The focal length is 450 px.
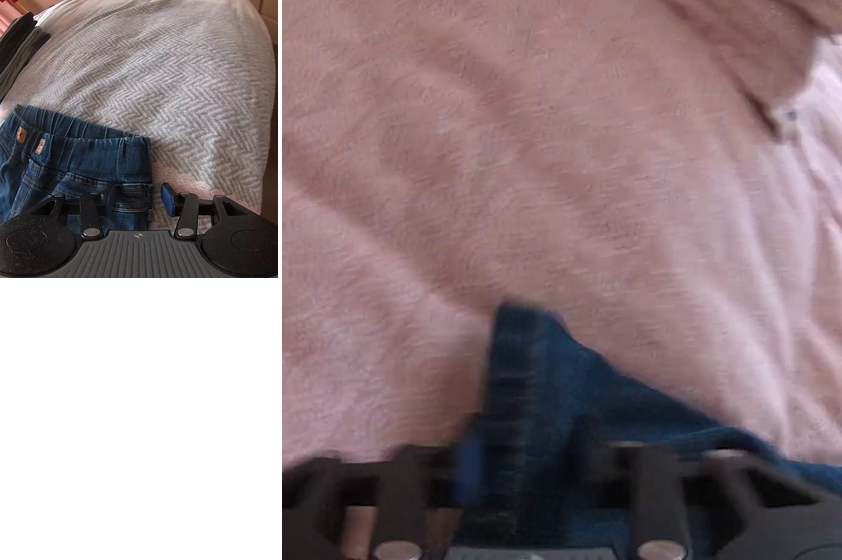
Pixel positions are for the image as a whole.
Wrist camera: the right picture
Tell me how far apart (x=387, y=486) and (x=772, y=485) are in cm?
7.6

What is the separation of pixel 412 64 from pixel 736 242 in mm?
188

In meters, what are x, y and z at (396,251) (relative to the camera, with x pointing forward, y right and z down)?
(0.159, -0.062, -0.011)

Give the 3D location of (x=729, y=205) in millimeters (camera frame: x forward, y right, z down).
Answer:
(239, 95, -43)

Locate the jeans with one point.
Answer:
[544, 391]

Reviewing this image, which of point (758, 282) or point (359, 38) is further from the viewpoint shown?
point (758, 282)

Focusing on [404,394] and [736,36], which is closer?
[404,394]

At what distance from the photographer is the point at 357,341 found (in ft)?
0.461

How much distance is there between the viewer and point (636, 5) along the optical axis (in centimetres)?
26.6

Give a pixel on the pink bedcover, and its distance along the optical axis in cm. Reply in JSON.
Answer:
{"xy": [364, 205], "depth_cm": 15.8}

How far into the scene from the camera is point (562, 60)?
215 millimetres

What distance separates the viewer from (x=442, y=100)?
0.598 ft

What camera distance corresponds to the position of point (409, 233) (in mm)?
163

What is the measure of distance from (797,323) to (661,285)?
11.6cm

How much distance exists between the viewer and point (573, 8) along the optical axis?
0.234m

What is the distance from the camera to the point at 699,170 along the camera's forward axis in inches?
9.19

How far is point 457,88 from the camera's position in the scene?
0.187 m

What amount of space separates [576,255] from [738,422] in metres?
0.116

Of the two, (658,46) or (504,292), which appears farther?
(658,46)
